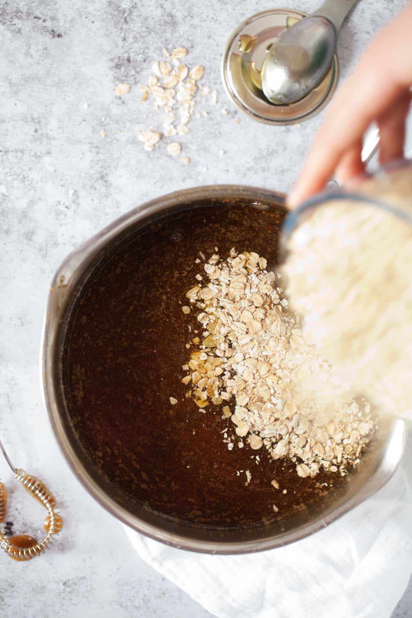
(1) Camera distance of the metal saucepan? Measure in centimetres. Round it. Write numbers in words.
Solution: Thirty-seven centimetres
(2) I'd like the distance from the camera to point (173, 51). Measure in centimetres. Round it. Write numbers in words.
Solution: Thirty-nine centimetres
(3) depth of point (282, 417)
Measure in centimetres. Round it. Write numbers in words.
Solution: Thirty-eight centimetres
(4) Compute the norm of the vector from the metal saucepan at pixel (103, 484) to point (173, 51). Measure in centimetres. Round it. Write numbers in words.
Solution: Twenty-six centimetres
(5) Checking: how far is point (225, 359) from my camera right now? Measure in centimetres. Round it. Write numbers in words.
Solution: Thirty-nine centimetres
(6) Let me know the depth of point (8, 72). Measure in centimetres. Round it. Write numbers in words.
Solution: Forty centimetres
